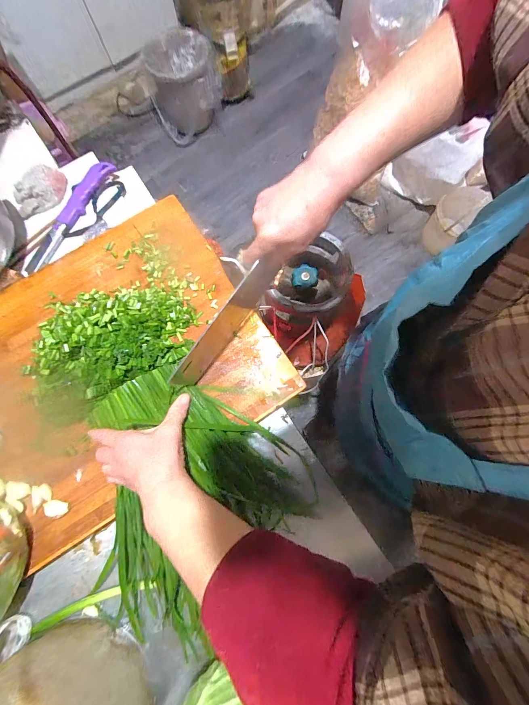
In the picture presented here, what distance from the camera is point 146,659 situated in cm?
37.4

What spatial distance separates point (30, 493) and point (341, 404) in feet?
1.769

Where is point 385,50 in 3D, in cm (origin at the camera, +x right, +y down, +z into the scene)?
(40.4, -100.6, 99.0)

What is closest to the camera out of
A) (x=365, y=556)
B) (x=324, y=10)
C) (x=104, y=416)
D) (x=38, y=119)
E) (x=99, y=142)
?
(x=104, y=416)

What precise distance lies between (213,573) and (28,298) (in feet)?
1.527

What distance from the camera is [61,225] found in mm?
622

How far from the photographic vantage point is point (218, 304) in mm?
450

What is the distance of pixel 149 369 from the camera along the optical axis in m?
0.408

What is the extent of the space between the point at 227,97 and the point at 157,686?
1908 mm

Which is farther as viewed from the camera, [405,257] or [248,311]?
[405,257]

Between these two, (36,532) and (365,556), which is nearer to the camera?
(36,532)

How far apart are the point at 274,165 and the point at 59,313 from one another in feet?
4.599

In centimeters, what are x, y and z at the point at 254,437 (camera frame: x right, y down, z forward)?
(-1.5, 12.4, 43.7)

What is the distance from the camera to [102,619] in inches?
15.14

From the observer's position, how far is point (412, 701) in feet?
0.443

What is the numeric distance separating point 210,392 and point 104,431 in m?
0.139

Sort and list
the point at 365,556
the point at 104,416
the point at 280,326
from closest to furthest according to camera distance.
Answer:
1. the point at 104,416
2. the point at 365,556
3. the point at 280,326

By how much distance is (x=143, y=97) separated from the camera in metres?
1.460

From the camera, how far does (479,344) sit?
0.584 ft

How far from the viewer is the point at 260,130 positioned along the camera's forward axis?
147.1 centimetres

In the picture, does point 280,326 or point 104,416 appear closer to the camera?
point 104,416

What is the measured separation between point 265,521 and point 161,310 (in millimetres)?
320

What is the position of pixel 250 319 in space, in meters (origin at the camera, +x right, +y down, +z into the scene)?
(-0.021, -0.049, 0.442)
